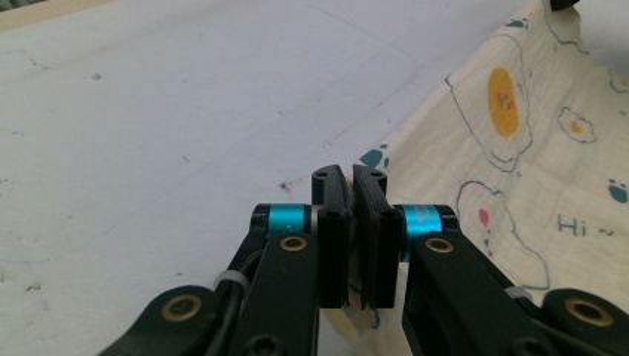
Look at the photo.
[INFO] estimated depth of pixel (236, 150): 0.19m
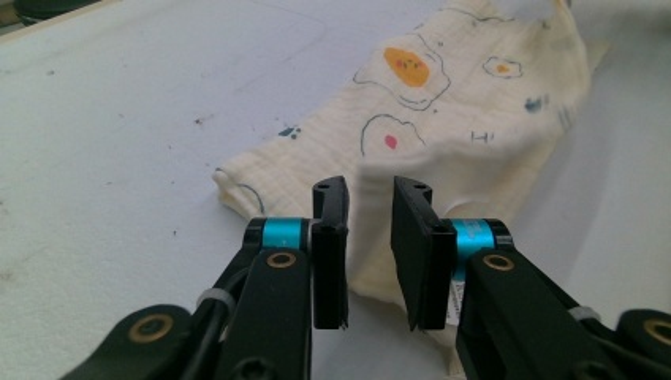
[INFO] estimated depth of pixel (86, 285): 0.15m
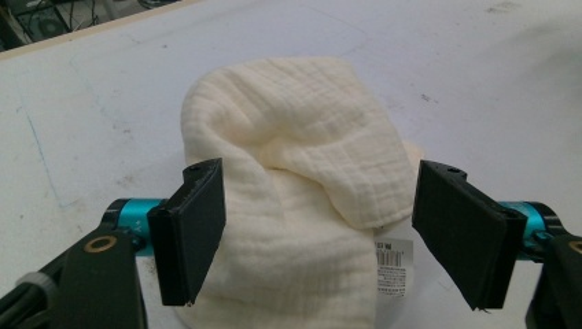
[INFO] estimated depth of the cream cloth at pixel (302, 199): 0.15m
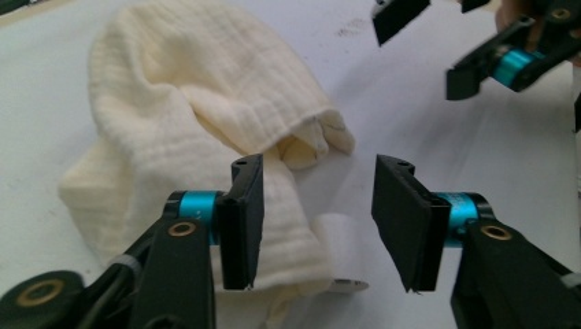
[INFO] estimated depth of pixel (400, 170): 0.09m
